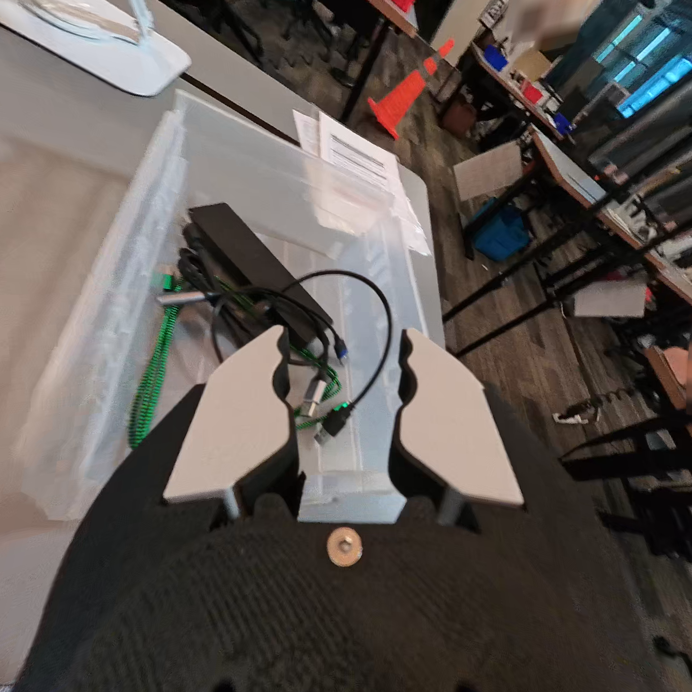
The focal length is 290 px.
camera range to pixel (193, 13)	69.7 in
range to pixel (284, 318)	10.5 in
nearer item, pixel (112, 140) vs pixel (61, 277)	Pixel (61, 277)
camera range to pixel (457, 121)	139.8 in
proximity winner pixel (383, 397) vs pixel (407, 102)	Pixel (383, 397)
range pixel (112, 140) to pixel (61, 277)	7.1 in
direct distance pixel (193, 13)–pixel (457, 121)	117.6 in
